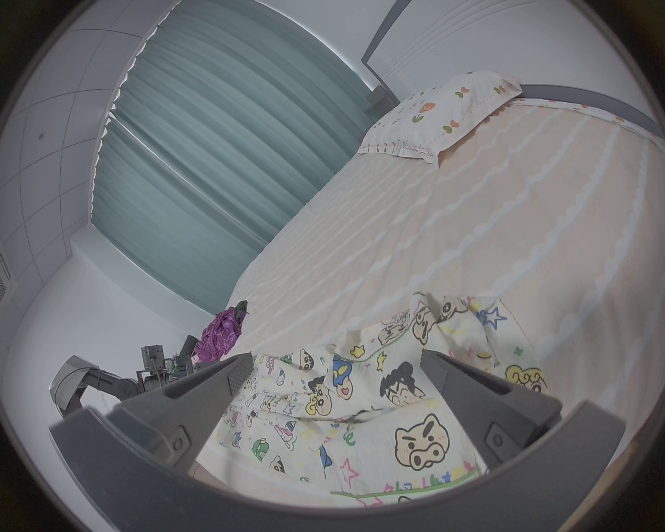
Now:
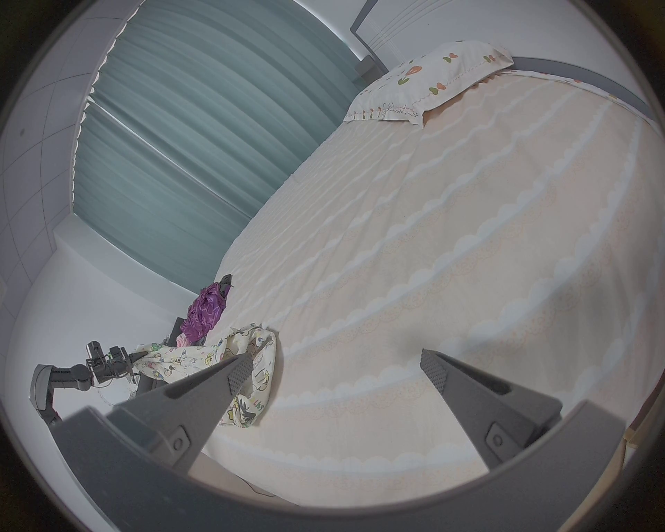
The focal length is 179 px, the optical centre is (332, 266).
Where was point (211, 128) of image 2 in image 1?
[230, 155]
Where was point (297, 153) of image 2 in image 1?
[313, 181]
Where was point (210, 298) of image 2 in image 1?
[225, 324]
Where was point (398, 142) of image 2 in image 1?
[414, 182]
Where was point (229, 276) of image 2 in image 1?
[244, 303]
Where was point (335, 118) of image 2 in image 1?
[349, 150]
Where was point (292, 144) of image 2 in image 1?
[307, 173]
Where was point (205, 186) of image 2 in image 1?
[222, 210]
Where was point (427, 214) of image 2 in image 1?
[446, 265]
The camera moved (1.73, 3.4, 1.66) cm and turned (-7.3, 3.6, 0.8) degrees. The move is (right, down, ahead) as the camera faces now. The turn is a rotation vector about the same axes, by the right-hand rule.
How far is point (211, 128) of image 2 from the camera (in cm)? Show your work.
Same point in image 1: (230, 155)
Lens distortion: too large to triangulate
Depth ≈ 104.4 cm
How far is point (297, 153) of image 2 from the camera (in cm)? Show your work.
Same point in image 1: (313, 181)
Lens distortion: too large to triangulate
Depth ≈ 133.2 cm
